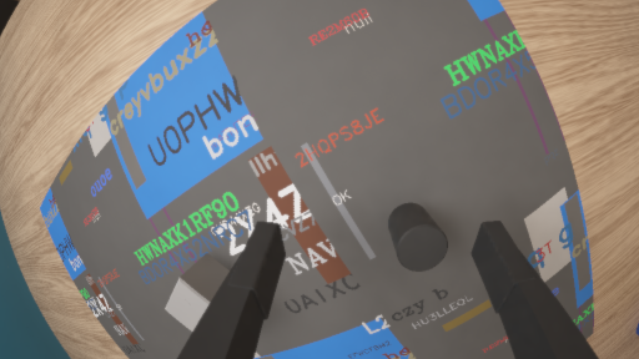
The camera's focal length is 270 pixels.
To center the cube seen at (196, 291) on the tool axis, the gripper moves 9.9 centimetres left and 4.1 centimetres down.
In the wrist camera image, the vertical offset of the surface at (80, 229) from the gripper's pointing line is 5.3 centimetres down.
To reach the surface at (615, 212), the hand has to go right.
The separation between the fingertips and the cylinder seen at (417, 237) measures 1.8 centimetres.
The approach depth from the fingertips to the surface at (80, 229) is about 2.5 centimetres.
